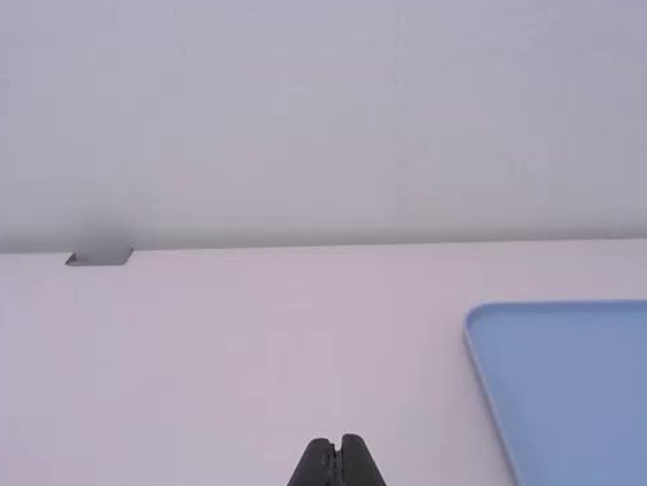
- The spot at [287, 341]: more than 100 cm from the lens or not?
- No.
- Give me the range from the camera to the spot at [389, 57]. (in centimeters)
- Around 51.6 cm.
- Can you see whether the spot at [53, 209] or the spot at [35, 345] is farther from the camera?
- The spot at [53, 209].
- Could you estimate how far the spot at [223, 238] is from the camera? (in centimeters)
- Around 60.3 cm.
- How far is the spot at [273, 72] from me, looking through this camera? (in centimeters)
- Around 52.2 cm.
- Could you estimate how far the spot at [619, 54] is from the camera? (in centimeters)
- Around 51.1 cm.
